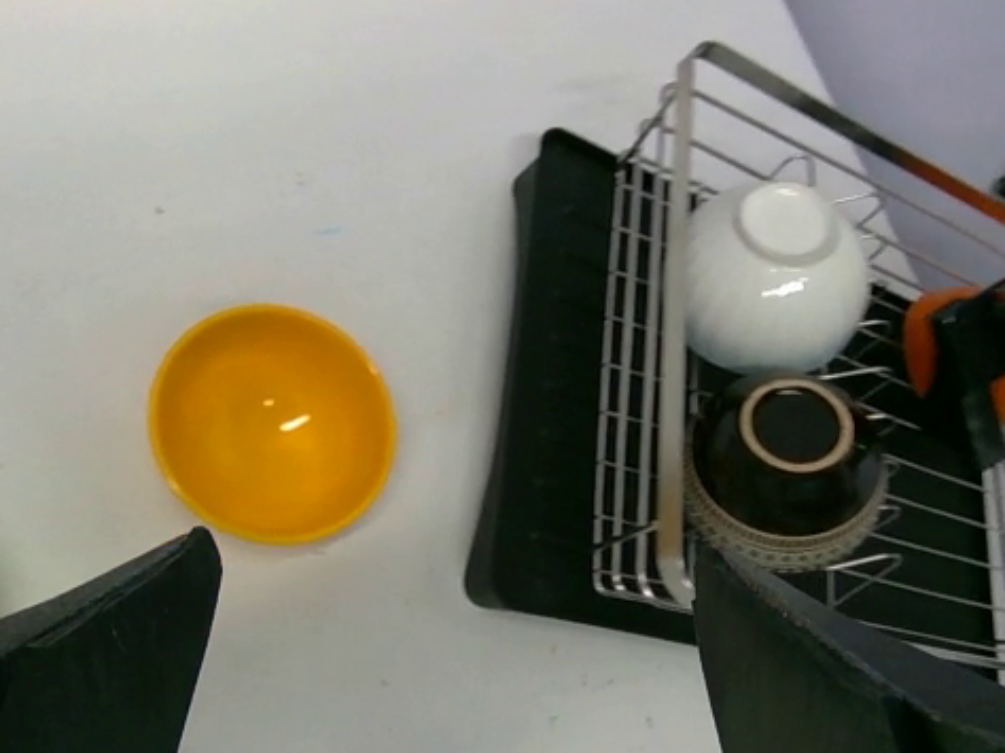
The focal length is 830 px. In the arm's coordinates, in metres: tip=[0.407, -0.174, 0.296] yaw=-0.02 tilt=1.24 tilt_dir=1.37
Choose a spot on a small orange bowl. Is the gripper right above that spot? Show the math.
Small orange bowl: pixel (270, 408)
Where the gripper would land: (197, 662)
Gap right in the picture ≈ 0.017 m
Gap up in the picture ≈ 0.120 m
Picture right, in the arm's axes = (cos(yaw), sin(yaw)) = (cos(-0.02), sin(-0.02)) = (1.000, -0.020)
Picture up, in the arm's axes = (-sin(yaw), cos(yaw)) = (0.020, 1.000)
Move = gap right × picture right + gap up × picture up = 0.017 × (1.000, -0.020) + 0.120 × (0.020, 1.000) = (0.019, 0.120) m
New position = tip + move = (0.407, -0.174) + (0.019, 0.120) = (0.426, -0.054) m
Distance to move = √(0.019² + 0.120²) = 0.121 m
Lined up (within 0.02 m)? 0.121 ≥ 0.02, so no
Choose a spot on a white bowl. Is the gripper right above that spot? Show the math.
White bowl: pixel (779, 291)
Where the gripper would land: (197, 662)
Gap right in the picture ≈ 0.249 m
Gap up in the picture ≈ 0.192 m
Picture right, in the arm's axes = (cos(yaw), sin(yaw)) = (cos(-0.02), sin(-0.02)) = (1.000, -0.020)
Picture up, in the arm's axes = (-sin(yaw), cos(yaw)) = (0.020, 1.000)
Move = gap right × picture right + gap up × picture up = 0.249 × (1.000, -0.020) + 0.192 × (0.020, 1.000) = (0.253, 0.187) m
New position = tip + move = (0.407, -0.174) + (0.253, 0.187) = (0.660, 0.013) m
Distance to move = √(0.253² + 0.187²) = 0.315 m
Lined up (within 0.02 m)? 0.315 ≥ 0.02, so no
